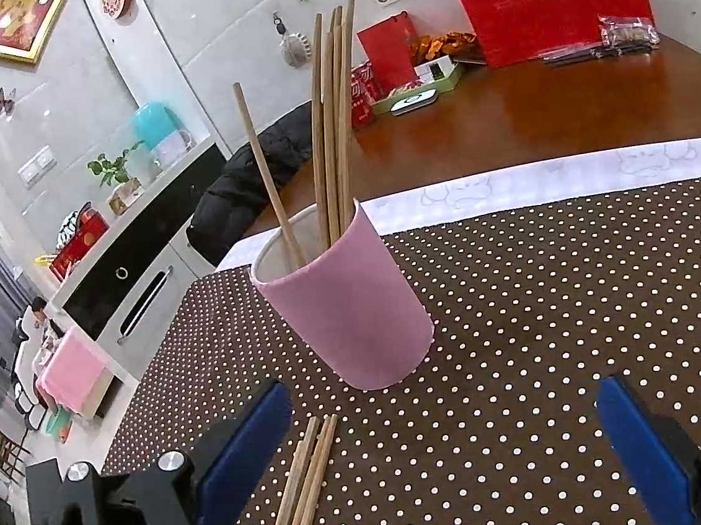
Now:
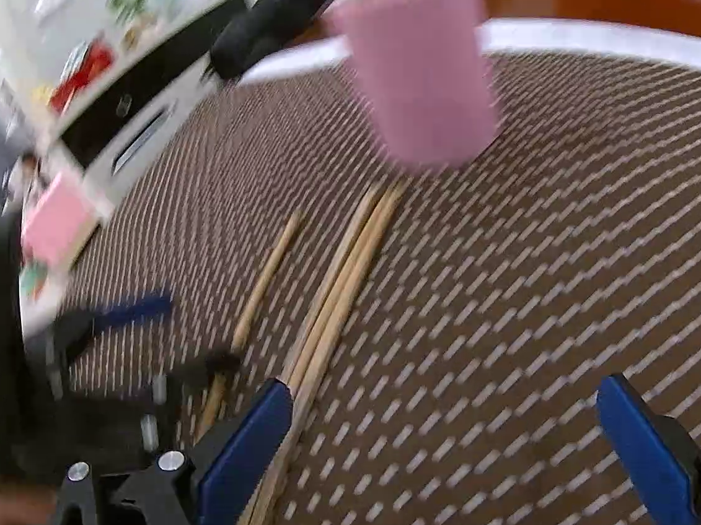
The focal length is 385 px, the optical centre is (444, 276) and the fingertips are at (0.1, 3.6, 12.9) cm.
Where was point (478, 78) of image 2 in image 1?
[403, 293]
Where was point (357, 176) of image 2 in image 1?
[312, 398]
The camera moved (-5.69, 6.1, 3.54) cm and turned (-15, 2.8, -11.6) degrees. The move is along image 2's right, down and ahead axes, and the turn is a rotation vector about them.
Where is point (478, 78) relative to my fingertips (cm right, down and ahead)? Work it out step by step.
Same point in image 1: (403, 293)
Lens distortion: too large to triangulate
Depth ≈ 19.9 cm
Right of the camera ≈ 1.9 cm
Down from the camera ≈ -11.3 cm
From the fingertips = (right, down, depth) - fingertips = (1.9, -11.3, 19.9) - (0.1, 3.6, 12.9) = (1.8, -14.9, 7.0) cm
If I closed now, would that point be between the fingertips? no
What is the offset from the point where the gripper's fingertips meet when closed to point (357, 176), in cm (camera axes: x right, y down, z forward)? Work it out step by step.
Same point in image 1: (312, 398)
Lens distortion: too large to triangulate
Depth ≈ 22.5 cm
Right of the camera ≈ -5.3 cm
Down from the camera ≈ -6.1 cm
From the fingertips = (right, down, depth) - fingertips = (-5.3, -6.1, 22.5) - (0.1, 3.6, 12.9) = (-5.4, -9.7, 9.6) cm
If I closed now, would that point be between the fingertips? no
